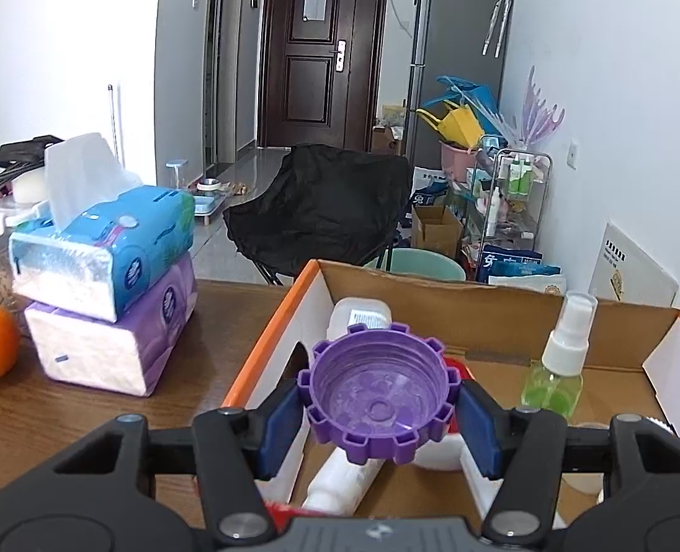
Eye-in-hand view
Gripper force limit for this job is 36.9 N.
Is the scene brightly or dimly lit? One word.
Brightly
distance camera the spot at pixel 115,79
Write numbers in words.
two hundred twenty centimetres
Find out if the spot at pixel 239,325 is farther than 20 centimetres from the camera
yes
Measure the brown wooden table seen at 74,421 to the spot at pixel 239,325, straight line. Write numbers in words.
seventeen centimetres
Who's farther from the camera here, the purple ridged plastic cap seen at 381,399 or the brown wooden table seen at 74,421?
the brown wooden table
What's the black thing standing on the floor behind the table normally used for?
Sitting on
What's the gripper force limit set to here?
The gripper force limit is 36.9 N.
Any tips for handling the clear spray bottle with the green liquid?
Grip it gently around the body and keep it upright, without pressing on the top.
